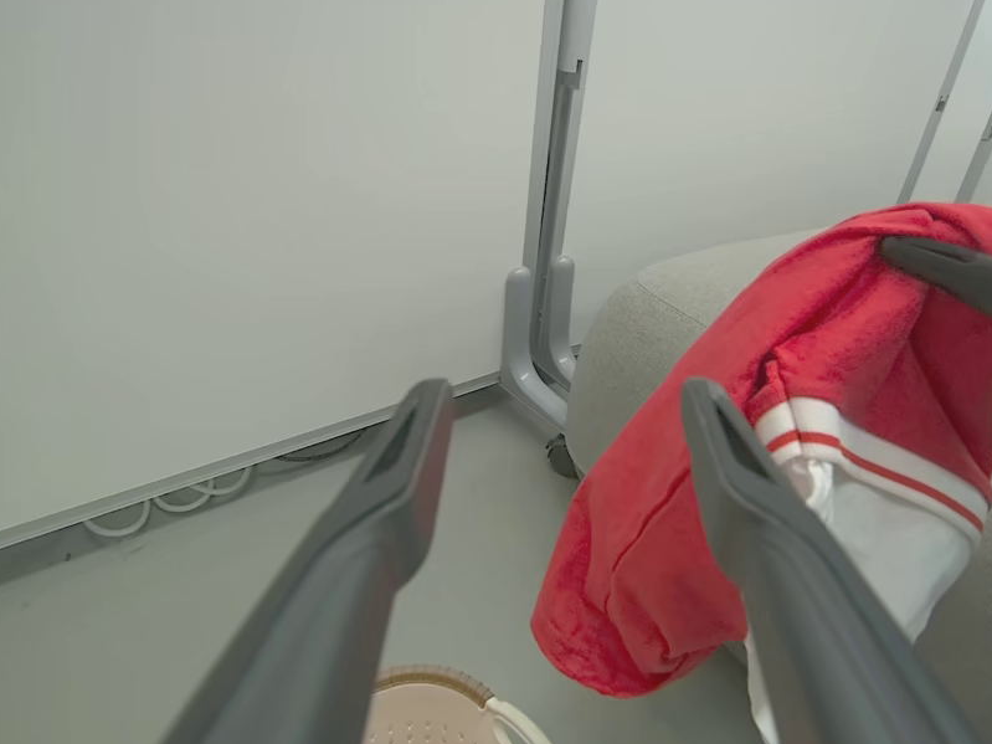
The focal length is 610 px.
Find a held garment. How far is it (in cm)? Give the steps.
Location: (848, 349)
Edge pixels: (692, 346), (963, 568)
Size in the image = √((963 − 692)² + (568 − 346)²) = 350 px
Physical size ≈ 12.1 cm
Depth = focal length × physical size / size in the image = 610 × 12.1 / 350 = 21.1 cm
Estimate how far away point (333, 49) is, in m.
0.550
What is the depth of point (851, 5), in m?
1.021
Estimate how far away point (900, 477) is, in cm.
20.3
